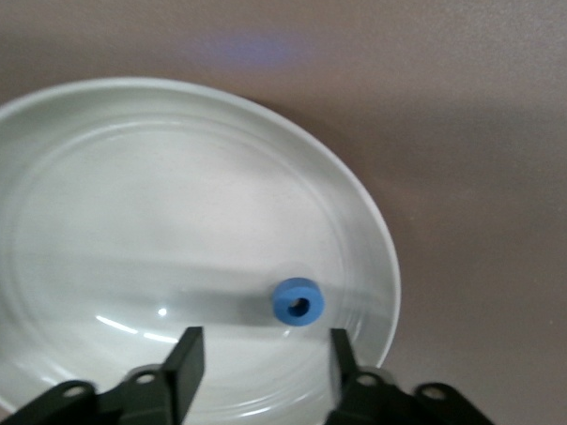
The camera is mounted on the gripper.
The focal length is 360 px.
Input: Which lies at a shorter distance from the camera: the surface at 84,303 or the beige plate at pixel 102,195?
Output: It's the beige plate at pixel 102,195.
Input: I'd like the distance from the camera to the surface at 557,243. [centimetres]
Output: Around 17.2 cm.
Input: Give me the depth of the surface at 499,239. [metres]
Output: Its depth is about 0.171 m.
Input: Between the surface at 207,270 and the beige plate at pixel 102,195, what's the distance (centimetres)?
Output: About 5.6 cm.
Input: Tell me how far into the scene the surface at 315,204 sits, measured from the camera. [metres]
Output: It's about 0.153 m away.
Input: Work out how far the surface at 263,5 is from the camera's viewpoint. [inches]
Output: About 5.1 in.
